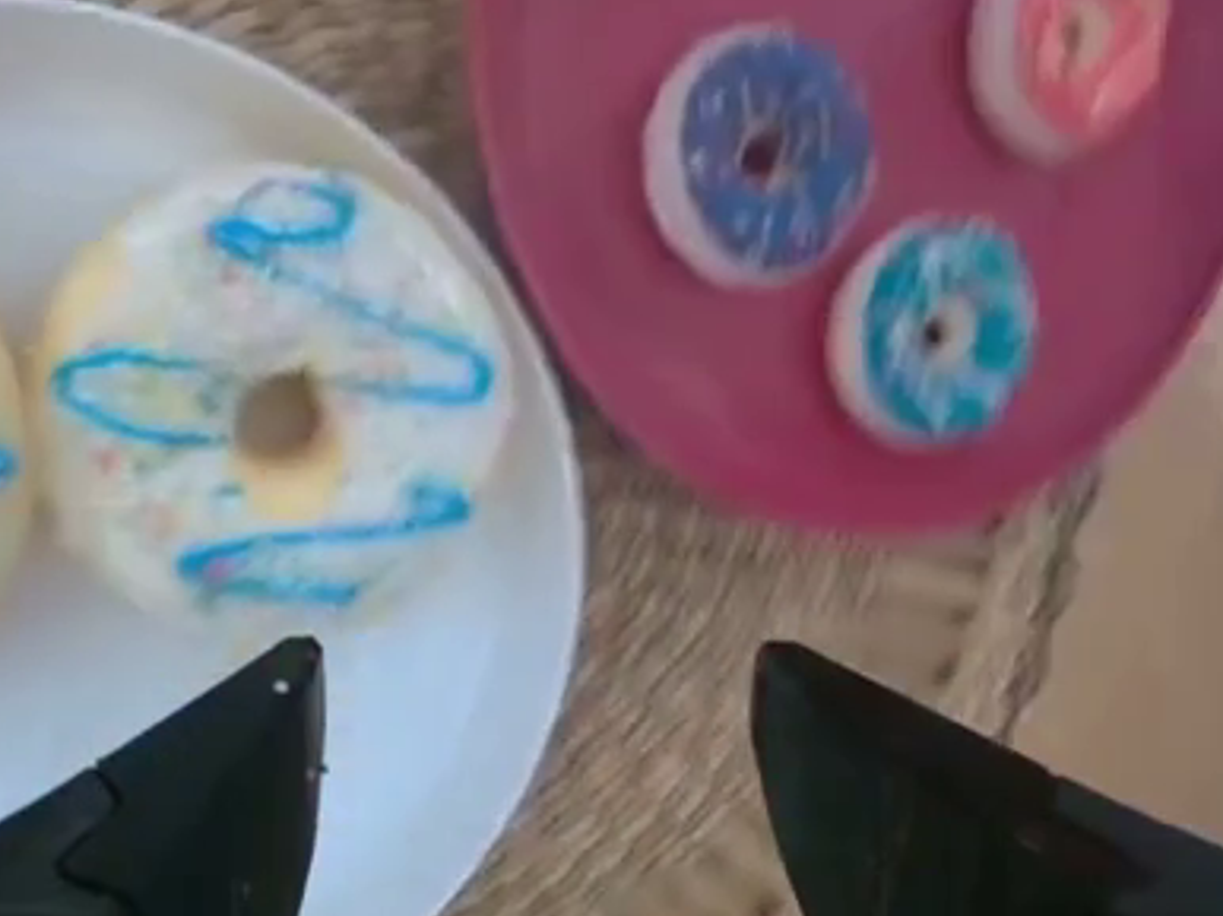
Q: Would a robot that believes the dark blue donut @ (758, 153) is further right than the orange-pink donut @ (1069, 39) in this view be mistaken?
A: yes
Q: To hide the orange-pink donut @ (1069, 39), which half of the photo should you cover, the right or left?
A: right
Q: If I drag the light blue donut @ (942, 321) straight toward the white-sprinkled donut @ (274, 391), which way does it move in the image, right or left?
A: left
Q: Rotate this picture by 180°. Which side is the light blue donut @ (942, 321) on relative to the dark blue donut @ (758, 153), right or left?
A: left
